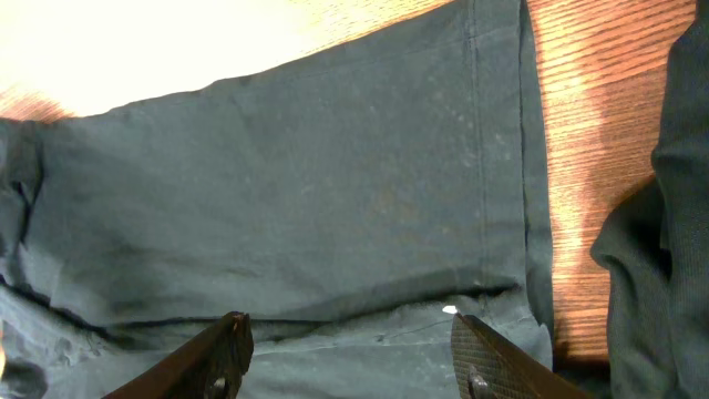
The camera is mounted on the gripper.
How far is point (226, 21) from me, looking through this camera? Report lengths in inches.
9.0 in
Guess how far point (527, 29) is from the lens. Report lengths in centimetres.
17.9 cm
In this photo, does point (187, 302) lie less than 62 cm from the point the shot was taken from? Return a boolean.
true
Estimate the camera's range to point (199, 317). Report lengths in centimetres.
30.0 cm
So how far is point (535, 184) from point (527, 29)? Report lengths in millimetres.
80 mm
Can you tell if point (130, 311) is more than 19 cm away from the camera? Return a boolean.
true
